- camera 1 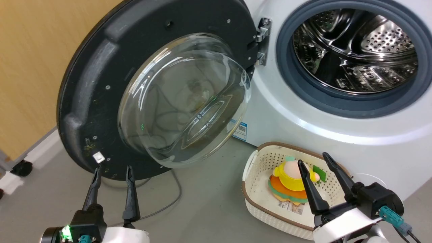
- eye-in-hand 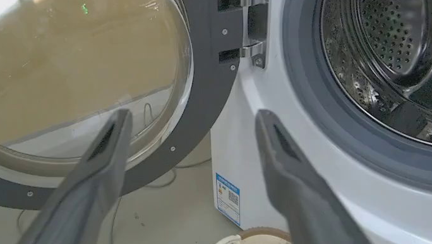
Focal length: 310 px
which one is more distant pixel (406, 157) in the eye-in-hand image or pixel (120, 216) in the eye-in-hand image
Pixel (120, 216) in the eye-in-hand image
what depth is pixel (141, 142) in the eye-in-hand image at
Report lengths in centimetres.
Roughly 37.3 centimetres
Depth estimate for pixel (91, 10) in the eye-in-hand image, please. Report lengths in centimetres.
Roughly 30.1 centimetres
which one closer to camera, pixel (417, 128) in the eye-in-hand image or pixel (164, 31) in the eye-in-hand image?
Pixel (164, 31) in the eye-in-hand image
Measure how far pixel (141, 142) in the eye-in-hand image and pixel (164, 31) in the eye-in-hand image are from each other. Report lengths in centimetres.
Roughly 13.5 centimetres
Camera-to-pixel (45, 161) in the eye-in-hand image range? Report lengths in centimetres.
Roughly 34.9 centimetres
